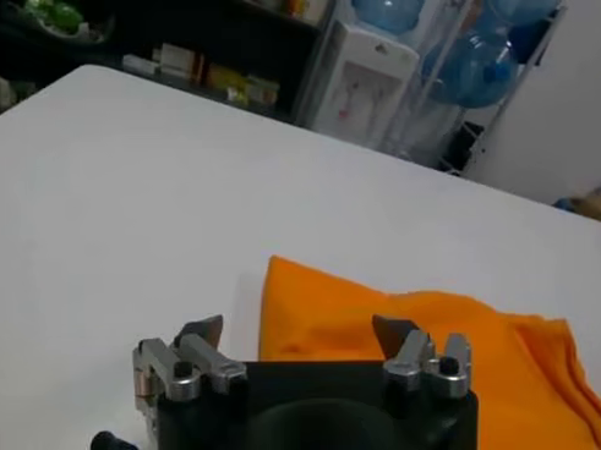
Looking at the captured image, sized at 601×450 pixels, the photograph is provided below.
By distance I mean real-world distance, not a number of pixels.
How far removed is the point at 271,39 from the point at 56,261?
1732 millimetres

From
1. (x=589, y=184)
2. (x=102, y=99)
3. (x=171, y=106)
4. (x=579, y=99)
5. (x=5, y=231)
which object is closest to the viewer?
(x=5, y=231)

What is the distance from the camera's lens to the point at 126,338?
0.746 feet

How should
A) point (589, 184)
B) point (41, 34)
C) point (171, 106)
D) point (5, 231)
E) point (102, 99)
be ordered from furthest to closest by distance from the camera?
point (589, 184) > point (41, 34) > point (171, 106) > point (102, 99) > point (5, 231)

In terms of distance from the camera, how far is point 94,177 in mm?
343

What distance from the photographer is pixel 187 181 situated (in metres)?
0.392

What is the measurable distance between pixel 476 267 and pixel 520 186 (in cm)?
209.9

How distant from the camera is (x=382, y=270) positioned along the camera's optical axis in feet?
1.243

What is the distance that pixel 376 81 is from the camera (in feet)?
5.086

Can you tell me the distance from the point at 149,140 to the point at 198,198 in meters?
0.116

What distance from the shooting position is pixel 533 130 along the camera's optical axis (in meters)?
2.088

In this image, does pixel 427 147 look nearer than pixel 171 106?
No

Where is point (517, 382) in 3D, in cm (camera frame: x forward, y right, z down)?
(30.4, 16.2, 11.8)

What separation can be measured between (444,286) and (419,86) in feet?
5.032

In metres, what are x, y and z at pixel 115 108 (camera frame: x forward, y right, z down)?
(0.467, -0.219, -0.138)

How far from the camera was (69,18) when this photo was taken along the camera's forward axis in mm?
1455

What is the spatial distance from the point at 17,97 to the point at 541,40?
6.933 feet

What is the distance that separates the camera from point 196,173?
1.348 ft

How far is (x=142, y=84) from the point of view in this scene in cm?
55.6

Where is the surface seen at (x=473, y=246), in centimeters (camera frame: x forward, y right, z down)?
(49.0, 20.7, 2.6)

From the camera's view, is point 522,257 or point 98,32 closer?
point 522,257

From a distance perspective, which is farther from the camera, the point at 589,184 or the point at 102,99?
the point at 589,184

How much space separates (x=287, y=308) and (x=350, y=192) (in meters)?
0.246
